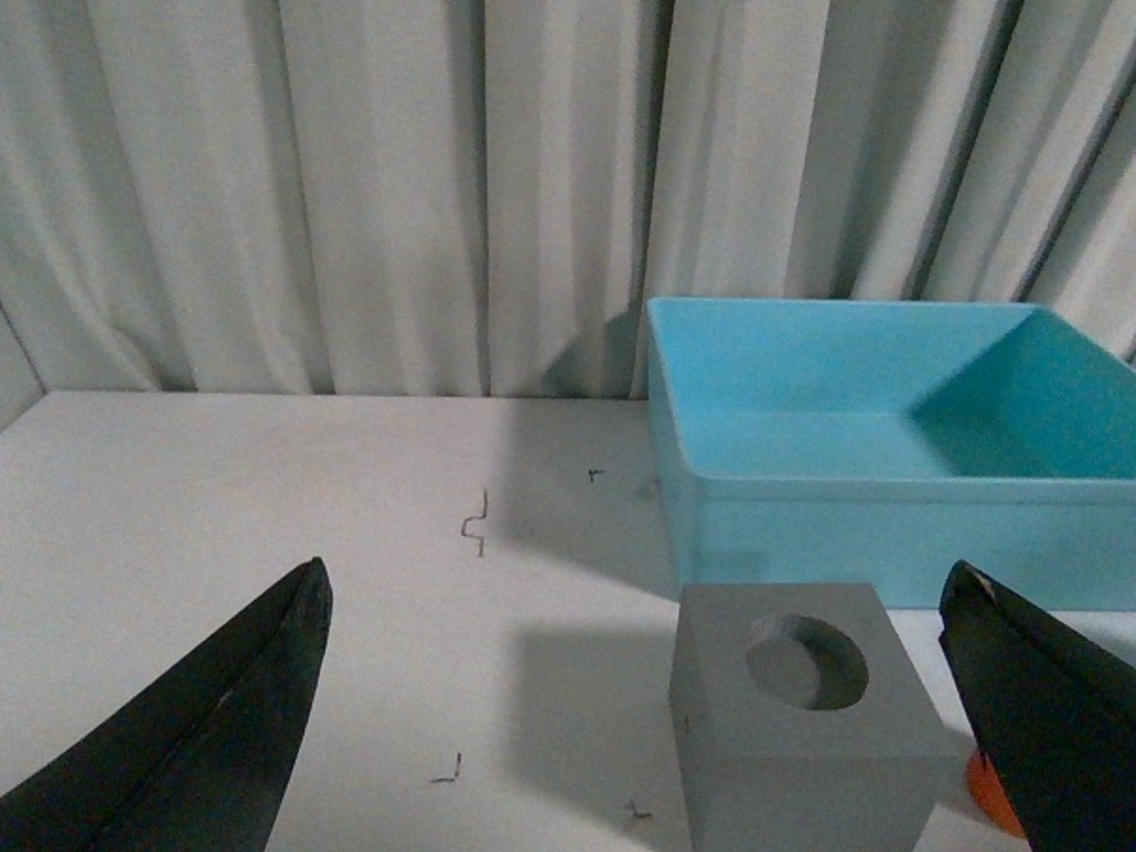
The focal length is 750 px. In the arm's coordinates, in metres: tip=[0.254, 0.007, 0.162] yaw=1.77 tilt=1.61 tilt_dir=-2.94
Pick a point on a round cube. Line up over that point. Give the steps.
Round cube: pixel (807, 741)
Spot straight below the gripper: below the image
Error right in the image ≈ 0.092 m
Error up in the image ≈ 0.109 m
Image right, in the arm's axes = (cos(yaw), sin(yaw)) = (cos(1.77), sin(1.77)) = (-0.198, 0.980)
Image up, in the arm's axes = (-sin(yaw), cos(yaw)) = (-0.980, -0.198)
Move = error right × image right + error up × image up = 0.092 × (-0.198, 0.980) + 0.109 × (-0.980, -0.198) = (-0.125, 0.069) m
Target = tip + move = (0.254, 0.007) + (-0.125, 0.069) = (0.129, 0.076) m
Length of the move = √((-0.125)² + 0.069²) = 0.143 m
Lined up to begin with (within 0.02 m)? 0.143 ≥ 0.02, so no
